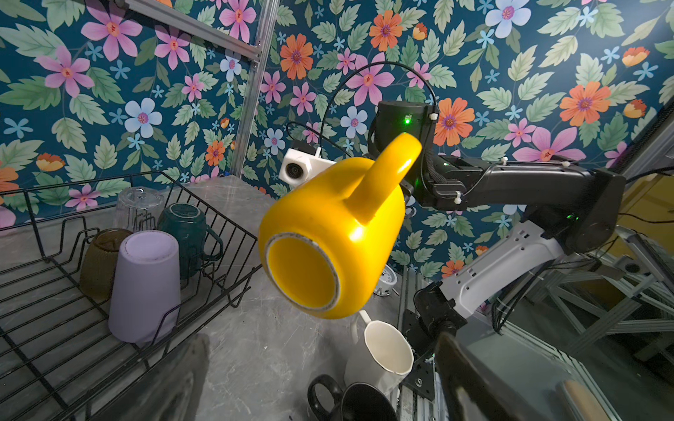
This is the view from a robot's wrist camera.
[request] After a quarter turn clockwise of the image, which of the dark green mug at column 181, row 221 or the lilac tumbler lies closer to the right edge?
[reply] The dark green mug.
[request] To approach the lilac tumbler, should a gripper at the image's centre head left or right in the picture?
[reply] Left.
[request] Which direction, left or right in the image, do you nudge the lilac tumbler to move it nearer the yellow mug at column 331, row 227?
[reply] Right.
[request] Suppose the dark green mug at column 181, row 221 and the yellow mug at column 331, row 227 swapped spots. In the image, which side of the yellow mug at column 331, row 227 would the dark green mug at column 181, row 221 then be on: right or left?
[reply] Right.
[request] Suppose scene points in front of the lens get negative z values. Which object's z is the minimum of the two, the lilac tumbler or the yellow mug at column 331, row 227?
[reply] The lilac tumbler.
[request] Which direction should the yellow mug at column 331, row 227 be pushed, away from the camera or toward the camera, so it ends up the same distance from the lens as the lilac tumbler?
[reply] Away from the camera.
